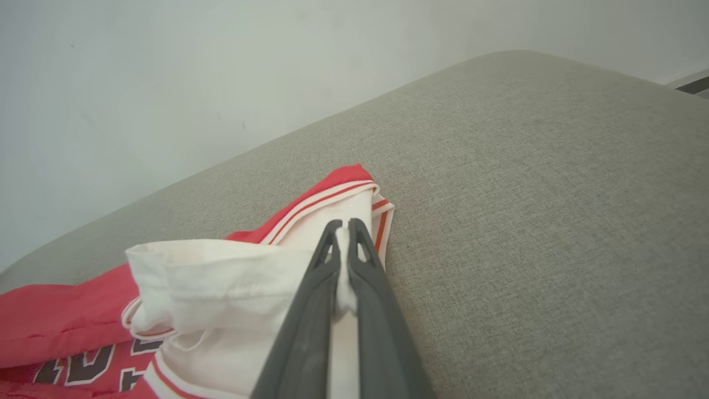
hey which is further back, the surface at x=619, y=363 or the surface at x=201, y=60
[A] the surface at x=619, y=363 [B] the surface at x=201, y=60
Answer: [B] the surface at x=201, y=60
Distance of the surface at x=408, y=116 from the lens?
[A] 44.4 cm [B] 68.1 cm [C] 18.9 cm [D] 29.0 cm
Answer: [D] 29.0 cm
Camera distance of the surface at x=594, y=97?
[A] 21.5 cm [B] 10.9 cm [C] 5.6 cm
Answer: [A] 21.5 cm
